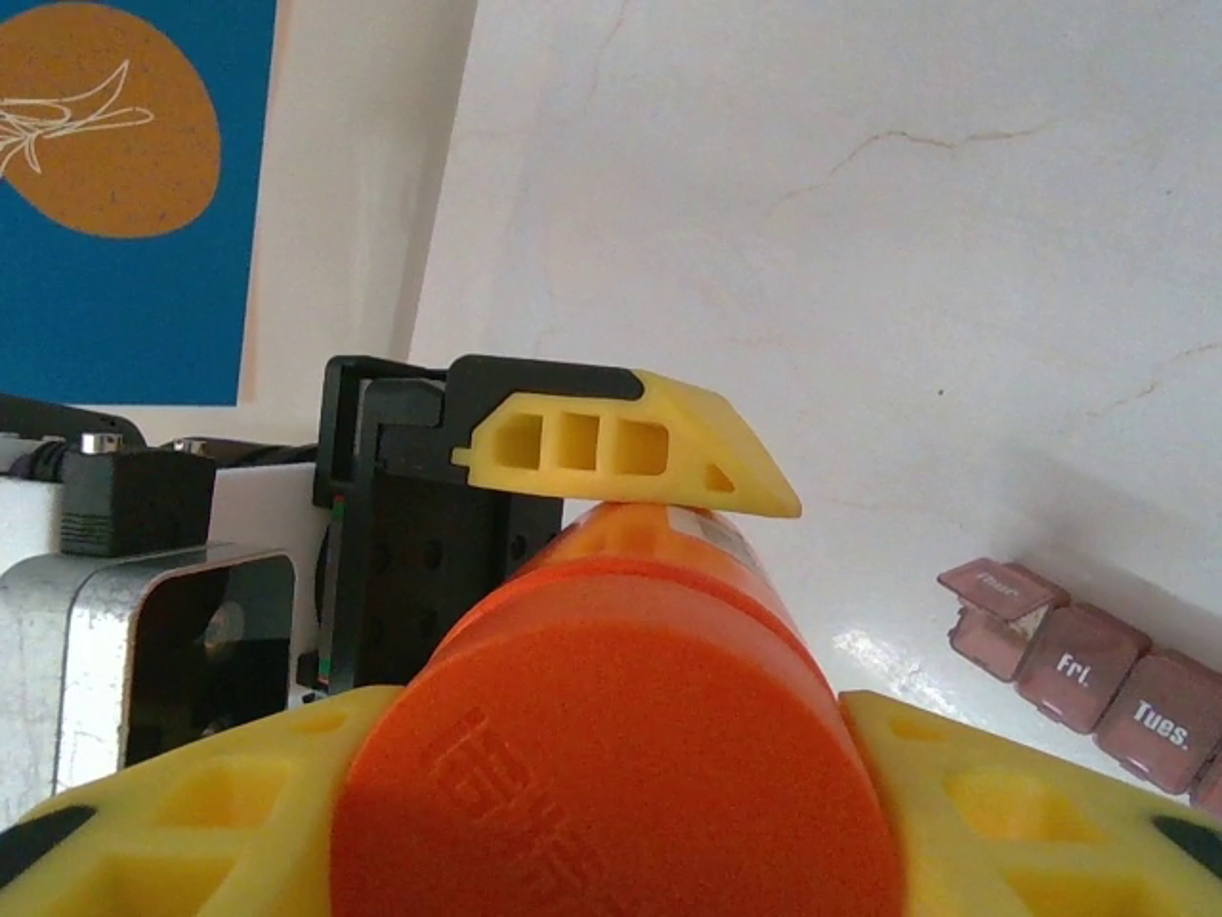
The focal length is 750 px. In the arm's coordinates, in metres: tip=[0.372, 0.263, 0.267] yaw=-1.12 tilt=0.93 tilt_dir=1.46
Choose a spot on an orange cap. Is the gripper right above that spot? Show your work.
Orange cap: pixel (617, 746)
Spot straight below the gripper: (1161, 547)
Offset right in the image ≈ 0.023 m (measured in the arm's xy plane; from this camera angle, the point appears left of the landing spot)
Offset up in the image ≈ 0.010 m (measured in the arm's xy plane; from this camera angle, the point appears below the landing spot)
Image right, in the arm's axes = (cos(yaw), sin(yaw)) = (cos(-1.12), sin(-1.12)) = (0.436, -0.900)
Image up, in the arm's axes = (-sin(yaw), cos(yaw)) = (0.900, 0.436)
Move = offset right * image right + offset up * image up = 0.023 * (0.436, -0.900) + 0.010 * (0.900, 0.436) = (0.019, -0.016) m
Target = tip + move = (0.372, 0.263) + (0.019, -0.016) = (0.391, 0.247) m
Length of the move = sqrt(0.019^2 + (-0.016)^2) = 0.025 m
Lined up (within 0.02 m)? 0.025 >= 0.02, so no
